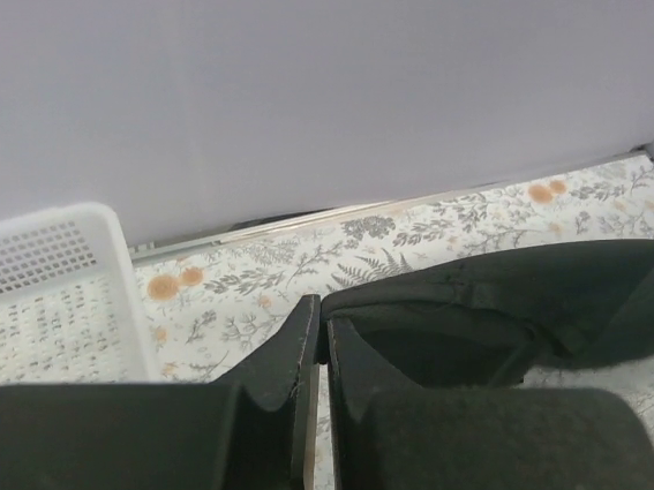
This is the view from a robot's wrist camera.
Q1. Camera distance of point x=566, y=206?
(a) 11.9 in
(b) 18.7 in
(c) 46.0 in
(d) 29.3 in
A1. (d) 29.3 in

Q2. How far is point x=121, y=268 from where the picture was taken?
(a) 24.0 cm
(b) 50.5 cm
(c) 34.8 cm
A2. (b) 50.5 cm

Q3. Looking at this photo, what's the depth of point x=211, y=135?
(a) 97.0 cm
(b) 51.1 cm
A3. (b) 51.1 cm

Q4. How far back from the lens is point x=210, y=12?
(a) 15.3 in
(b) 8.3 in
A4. (a) 15.3 in

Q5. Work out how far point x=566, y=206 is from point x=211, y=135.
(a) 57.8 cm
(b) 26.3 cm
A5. (a) 57.8 cm

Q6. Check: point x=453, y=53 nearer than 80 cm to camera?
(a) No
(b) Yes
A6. (b) Yes

